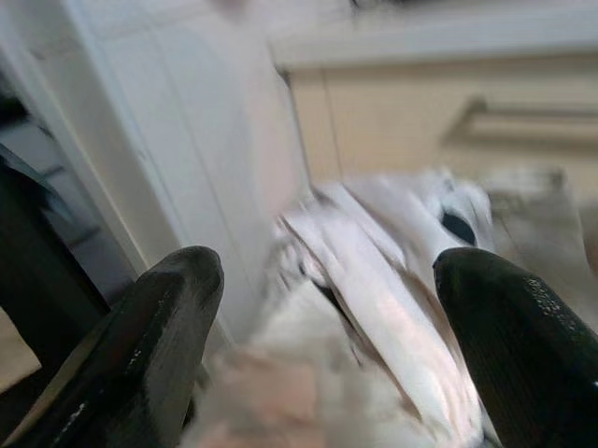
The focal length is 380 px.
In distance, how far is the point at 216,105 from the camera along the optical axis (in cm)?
44.5

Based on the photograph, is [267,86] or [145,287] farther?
[267,86]

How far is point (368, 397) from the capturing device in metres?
0.25

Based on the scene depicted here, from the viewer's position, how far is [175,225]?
1.440ft

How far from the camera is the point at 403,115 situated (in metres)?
0.45

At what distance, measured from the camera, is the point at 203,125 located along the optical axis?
0.44m

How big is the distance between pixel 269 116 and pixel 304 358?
0.35m

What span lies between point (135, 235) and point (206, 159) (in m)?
0.17

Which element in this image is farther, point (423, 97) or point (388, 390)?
point (423, 97)

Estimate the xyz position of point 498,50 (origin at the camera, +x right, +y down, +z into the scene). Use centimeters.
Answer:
(18.1, -15.9, 34.2)

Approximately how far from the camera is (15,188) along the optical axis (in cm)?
50.3

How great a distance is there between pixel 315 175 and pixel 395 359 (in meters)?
0.39

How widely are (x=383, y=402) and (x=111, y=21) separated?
1.265 feet

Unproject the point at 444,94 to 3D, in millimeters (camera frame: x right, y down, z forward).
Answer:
(155, -141, 406)

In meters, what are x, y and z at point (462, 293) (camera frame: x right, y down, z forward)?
(0.038, 0.016, 0.088)

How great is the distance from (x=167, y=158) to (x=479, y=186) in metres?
0.32

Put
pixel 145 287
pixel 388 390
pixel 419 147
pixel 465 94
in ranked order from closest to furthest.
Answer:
pixel 145 287 → pixel 388 390 → pixel 465 94 → pixel 419 147

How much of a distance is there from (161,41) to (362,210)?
0.856ft

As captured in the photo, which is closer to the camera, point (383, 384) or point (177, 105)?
point (383, 384)

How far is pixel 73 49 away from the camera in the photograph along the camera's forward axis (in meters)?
0.33

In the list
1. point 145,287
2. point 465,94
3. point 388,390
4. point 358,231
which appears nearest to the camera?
point 145,287

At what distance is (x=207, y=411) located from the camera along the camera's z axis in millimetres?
232

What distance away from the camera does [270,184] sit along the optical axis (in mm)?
548
